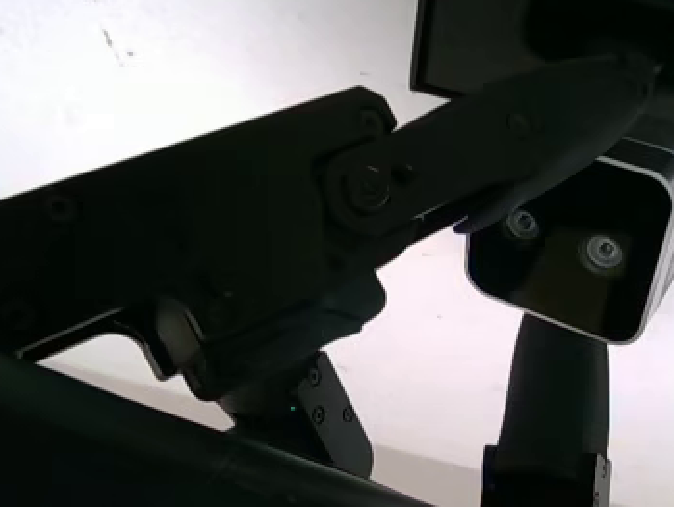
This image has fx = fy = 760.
which is nearer, pixel (488,2) or pixel (667,403) Pixel (488,2)
Taking depth into account, what's the distance between pixel (372,60) and pixel (463,496)? 48.9 cm
Could you estimate how far pixel (170,33) is from the camera? 25.9 cm
Work out which of pixel (372,60) and pixel (463,496) is closer to the camera. Pixel (372,60)
need distance pixel (488,2) to pixel (137,45) 15.1 cm
Is pixel (137,45) nearer than 20 cm to the camera or not? Reply YES or NO. NO
how far away is pixel (438,432) from the camera in this shot 57.4 cm
Please determine how far apart pixel (438,432) and pixel (667,403) are. 21.0 cm
